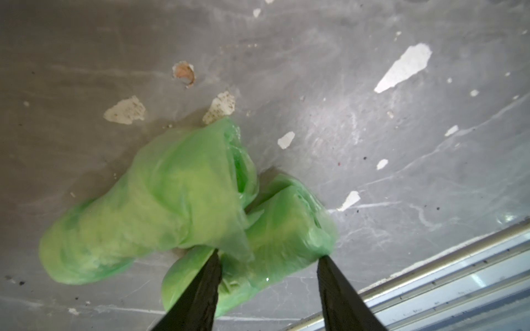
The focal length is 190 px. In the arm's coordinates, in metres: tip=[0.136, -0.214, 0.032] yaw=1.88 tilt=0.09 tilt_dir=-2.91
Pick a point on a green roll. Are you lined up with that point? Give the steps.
Green roll: pixel (186, 187)
Spot straight below the gripper: (266, 226)
Offset right in the image ≈ -0.030 m
Offset up in the image ≈ 0.048 m
Image right, in the arm's axes = (cos(yaw), sin(yaw)) = (cos(1.88), sin(1.88)) = (-0.304, 0.953)
Image up, in the arm's axes = (-sin(yaw), cos(yaw)) = (-0.953, -0.304)
Move = offset right * image right + offset up * image up = -0.030 * (-0.304, 0.953) + 0.048 * (-0.953, -0.304) = (-0.037, -0.043) m
New position = tip + move = (0.136, -0.214) + (-0.037, -0.043) = (0.099, -0.257) m
Length of the move = sqrt((-0.037)^2 + (-0.043)^2) = 0.057 m
Lined up (within 0.02 m)? 0.057 >= 0.02, so no
